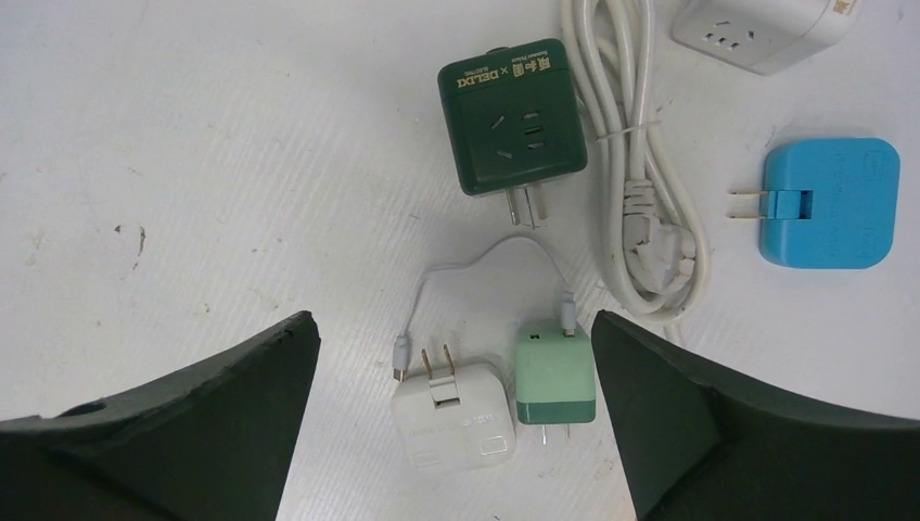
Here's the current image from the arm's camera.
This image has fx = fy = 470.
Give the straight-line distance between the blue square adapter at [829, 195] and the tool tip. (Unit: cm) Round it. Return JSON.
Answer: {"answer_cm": 20}
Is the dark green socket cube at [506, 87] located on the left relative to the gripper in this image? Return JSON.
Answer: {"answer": false}
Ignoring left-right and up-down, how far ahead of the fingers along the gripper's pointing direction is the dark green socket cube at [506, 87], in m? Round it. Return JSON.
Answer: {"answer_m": 0.10}
